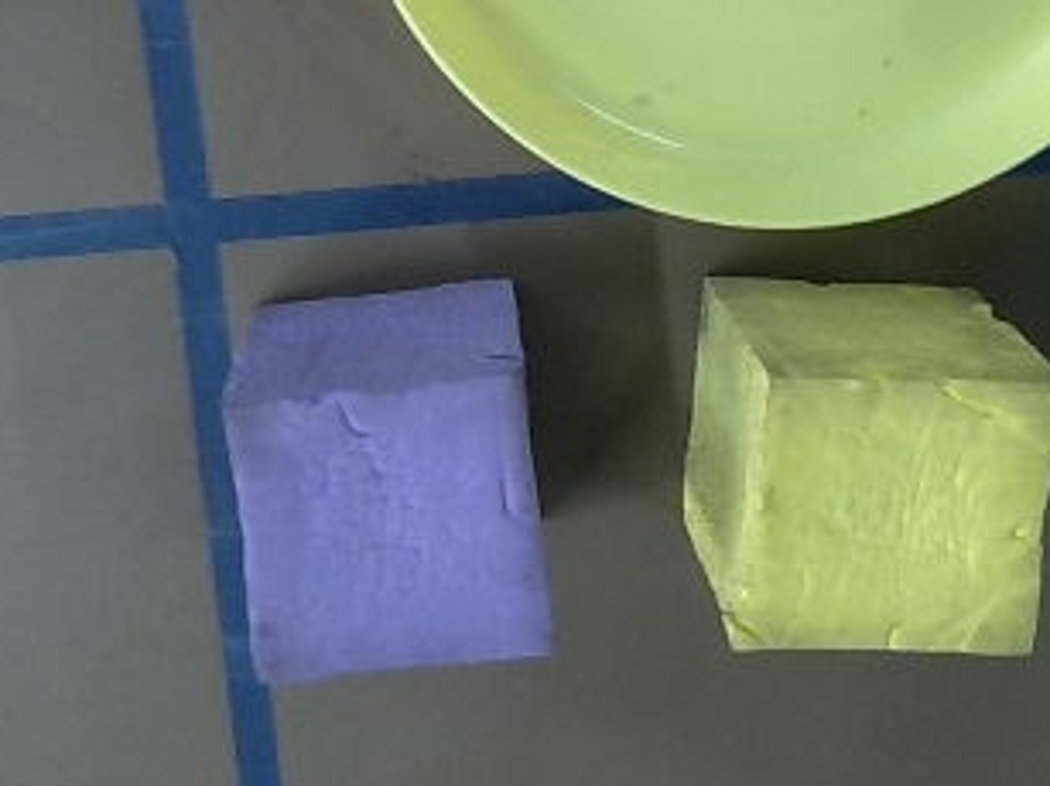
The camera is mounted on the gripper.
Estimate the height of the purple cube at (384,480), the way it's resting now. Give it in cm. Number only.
6.2

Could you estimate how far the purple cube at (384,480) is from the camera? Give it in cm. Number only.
29.8

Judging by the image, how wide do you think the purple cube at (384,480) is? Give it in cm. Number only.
5.4

